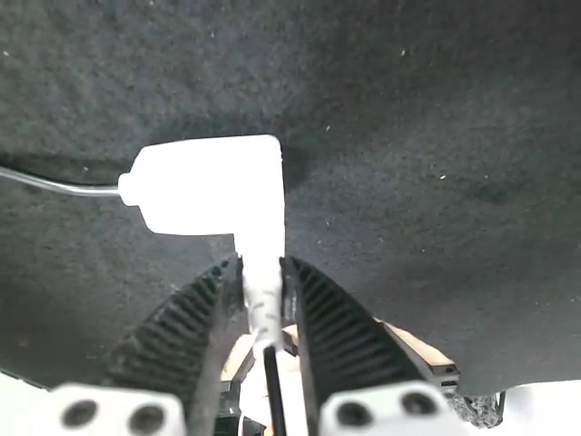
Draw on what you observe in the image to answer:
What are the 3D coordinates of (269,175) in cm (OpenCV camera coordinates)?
(-0.5, -1.2, 13.2)

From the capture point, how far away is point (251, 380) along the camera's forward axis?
24.7 cm

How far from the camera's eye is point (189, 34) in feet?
0.394

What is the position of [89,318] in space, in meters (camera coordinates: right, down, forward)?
(-0.103, 0.056, 0.217)

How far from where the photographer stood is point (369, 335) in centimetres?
9.6

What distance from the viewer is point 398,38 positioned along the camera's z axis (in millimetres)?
120

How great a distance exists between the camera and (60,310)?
21.2 cm

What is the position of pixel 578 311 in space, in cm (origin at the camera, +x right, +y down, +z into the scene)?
(14.6, 4.9, 20.5)

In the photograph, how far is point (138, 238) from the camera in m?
0.176

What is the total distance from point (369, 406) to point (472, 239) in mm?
119

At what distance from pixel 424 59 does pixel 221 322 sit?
96 mm

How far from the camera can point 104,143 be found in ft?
0.475

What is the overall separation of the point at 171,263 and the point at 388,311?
110mm

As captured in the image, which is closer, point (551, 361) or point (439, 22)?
point (439, 22)

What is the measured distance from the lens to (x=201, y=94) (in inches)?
5.20

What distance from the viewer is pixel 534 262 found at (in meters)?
0.183

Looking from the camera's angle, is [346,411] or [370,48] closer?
[346,411]

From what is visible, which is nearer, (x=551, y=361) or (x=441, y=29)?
(x=441, y=29)

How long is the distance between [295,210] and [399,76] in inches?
2.50

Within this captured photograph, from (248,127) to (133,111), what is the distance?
0.038 metres

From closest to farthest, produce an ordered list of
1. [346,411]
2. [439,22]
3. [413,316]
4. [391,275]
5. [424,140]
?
1. [346,411]
2. [439,22]
3. [424,140]
4. [391,275]
5. [413,316]

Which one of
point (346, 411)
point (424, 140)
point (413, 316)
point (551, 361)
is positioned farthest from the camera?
point (551, 361)

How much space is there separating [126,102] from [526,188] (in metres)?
0.146
